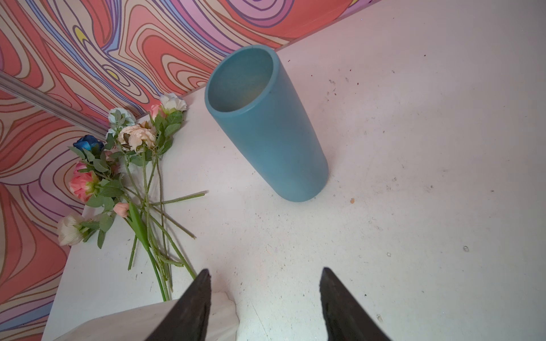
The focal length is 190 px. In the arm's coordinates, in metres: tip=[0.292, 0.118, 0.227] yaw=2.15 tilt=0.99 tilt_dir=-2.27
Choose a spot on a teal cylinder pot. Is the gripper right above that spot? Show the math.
Teal cylinder pot: at (253, 102)
Spot straight below the gripper: (327, 275)
Gap right in the picture ~ -0.008 m
Gap up in the picture ~ 0.110 m
Picture right, in the arm's axes = (cos(yaw), sin(yaw)) = (cos(2.15), sin(2.15)) = (-0.547, 0.837)
Picture up, in the arm's axes = (-sin(yaw), cos(yaw)) = (-0.837, -0.547)
Move = gap right * picture right + gap up * picture up = -0.008 * (-0.547, 0.837) + 0.110 * (-0.837, -0.547) = (-0.088, -0.067) m
Goal = tip + move = (0.292, 0.118) + (-0.088, -0.067) = (0.204, 0.051) m
Length of the move = sqrt((-0.088)**2 + (-0.067)**2) = 0.111 m
Lined up (within 0.02 m)? 0.111 >= 0.02, so no
